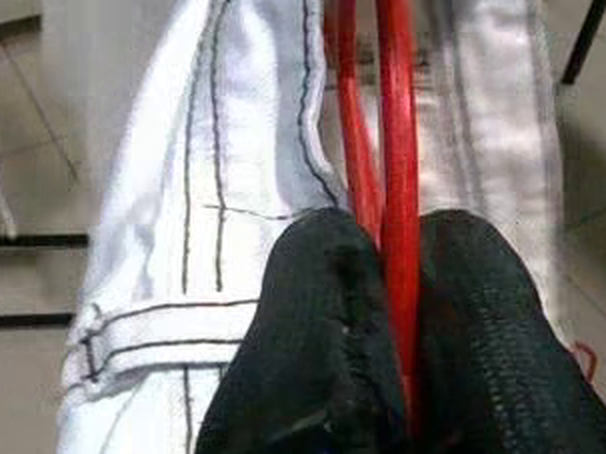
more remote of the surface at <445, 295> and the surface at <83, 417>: The surface at <83, 417>.
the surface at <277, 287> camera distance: 75 mm.
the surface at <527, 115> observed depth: 137 mm.
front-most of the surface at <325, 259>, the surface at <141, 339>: The surface at <325, 259>.
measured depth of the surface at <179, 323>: 115 mm.
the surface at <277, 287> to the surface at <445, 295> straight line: 16 mm.
